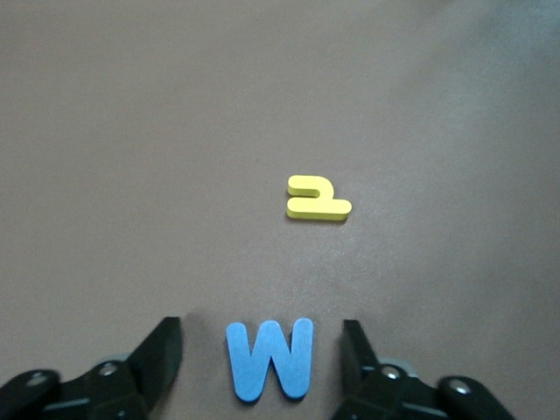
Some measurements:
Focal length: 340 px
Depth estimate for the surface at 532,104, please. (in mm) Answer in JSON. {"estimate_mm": 225}
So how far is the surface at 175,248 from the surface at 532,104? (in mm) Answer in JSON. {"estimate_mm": 245}
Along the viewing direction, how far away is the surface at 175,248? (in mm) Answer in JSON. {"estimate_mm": 174}
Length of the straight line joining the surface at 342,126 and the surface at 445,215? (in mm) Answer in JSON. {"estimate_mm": 82}
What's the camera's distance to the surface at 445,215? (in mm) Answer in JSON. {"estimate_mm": 184}
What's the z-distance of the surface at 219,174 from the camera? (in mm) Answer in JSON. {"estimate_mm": 196}
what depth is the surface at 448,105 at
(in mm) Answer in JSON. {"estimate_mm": 224}
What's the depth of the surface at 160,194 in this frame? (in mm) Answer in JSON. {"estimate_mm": 189}
